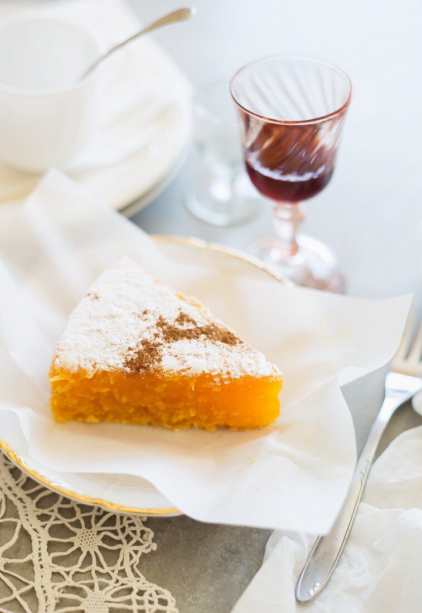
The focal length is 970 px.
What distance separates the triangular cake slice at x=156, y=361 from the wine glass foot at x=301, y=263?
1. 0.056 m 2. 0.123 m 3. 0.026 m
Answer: 2
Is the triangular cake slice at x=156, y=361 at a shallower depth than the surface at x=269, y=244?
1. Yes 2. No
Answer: 1
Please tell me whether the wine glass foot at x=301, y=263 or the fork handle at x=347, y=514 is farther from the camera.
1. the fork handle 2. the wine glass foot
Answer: 2
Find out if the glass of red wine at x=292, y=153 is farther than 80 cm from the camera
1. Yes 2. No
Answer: 2
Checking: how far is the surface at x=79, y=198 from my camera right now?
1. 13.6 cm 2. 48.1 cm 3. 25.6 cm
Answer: 2
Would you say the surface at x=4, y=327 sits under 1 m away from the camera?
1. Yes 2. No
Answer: 1
